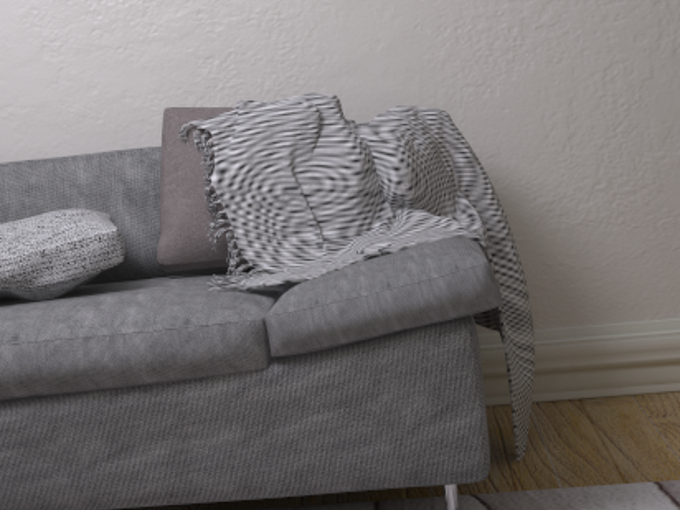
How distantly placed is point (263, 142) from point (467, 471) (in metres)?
0.97

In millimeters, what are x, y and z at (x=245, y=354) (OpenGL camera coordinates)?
(-171, -176, -2628)

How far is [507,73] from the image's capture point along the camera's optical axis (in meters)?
3.70

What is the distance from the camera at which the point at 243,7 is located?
3713 millimetres

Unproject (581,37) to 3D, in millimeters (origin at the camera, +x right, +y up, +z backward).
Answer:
(603, 546, -3682)

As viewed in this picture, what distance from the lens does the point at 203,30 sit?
147 inches

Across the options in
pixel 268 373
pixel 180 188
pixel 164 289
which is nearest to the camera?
pixel 268 373

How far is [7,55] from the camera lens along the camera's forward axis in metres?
3.76

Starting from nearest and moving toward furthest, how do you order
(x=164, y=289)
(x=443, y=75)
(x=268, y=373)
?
(x=268, y=373) → (x=164, y=289) → (x=443, y=75)

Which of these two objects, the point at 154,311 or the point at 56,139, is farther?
the point at 56,139

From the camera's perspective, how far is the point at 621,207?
147 inches

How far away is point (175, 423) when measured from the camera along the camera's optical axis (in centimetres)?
265

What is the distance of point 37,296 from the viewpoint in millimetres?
3016

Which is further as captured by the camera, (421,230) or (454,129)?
(454,129)

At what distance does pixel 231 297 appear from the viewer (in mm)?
2817

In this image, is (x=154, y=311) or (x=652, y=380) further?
(x=652, y=380)

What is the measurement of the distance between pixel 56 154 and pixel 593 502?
67.5 inches

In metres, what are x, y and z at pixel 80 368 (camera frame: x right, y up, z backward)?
(-0.47, -0.21, -2.63)

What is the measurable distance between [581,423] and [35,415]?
1.40m

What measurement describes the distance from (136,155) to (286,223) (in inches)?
19.3

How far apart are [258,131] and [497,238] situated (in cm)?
61

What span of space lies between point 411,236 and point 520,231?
0.73 m

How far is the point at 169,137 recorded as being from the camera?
3341 millimetres
